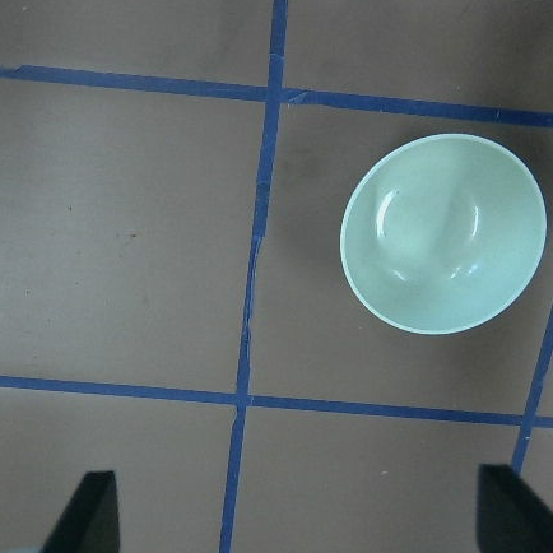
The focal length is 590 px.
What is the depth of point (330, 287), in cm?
45.8
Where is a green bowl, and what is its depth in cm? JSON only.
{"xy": [444, 228], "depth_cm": 44.0}
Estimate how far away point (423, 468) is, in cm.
50.5
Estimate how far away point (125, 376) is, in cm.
47.8
